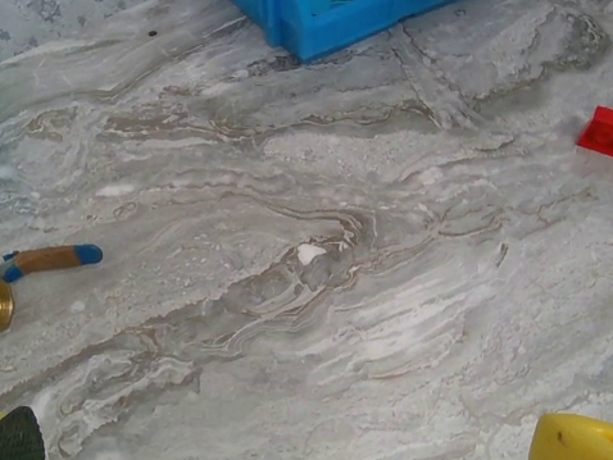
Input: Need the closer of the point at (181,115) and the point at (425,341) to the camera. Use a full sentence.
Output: Of the point at (181,115) and the point at (425,341), nearest the camera position is the point at (425,341).
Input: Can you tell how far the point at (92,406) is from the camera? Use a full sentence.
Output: The depth of the point at (92,406) is 12.5 in.
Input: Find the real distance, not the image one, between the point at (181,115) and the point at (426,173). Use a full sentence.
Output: Taking depth into account, the point at (181,115) and the point at (426,173) are 9.3 in apart.
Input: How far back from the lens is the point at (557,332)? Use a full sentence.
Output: The point at (557,332) sits 14.1 in from the camera.
